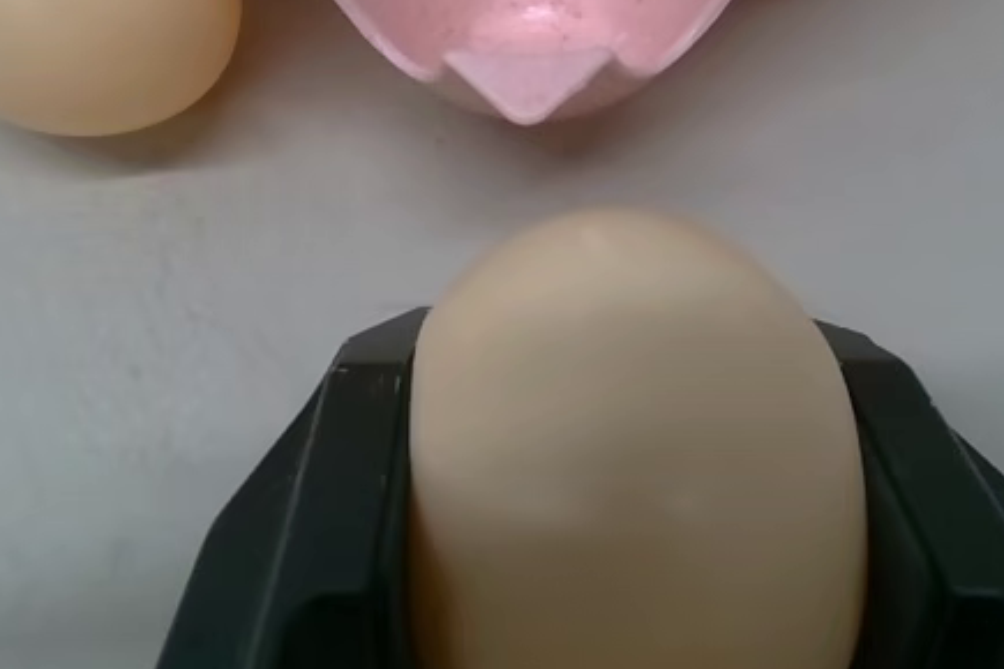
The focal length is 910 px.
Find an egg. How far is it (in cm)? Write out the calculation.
Location: (638, 515)
Edges: (411, 512), (864, 512)
Size in pixels = 864 - 411 = 453 px
Actual size ≈ 3.4 cm
Depth = focal length * actual size / size in pixels = 910 * 3.4 / 453 = 6.8 cm
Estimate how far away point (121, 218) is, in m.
0.112
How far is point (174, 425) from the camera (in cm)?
9.9
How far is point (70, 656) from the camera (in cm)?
8.8
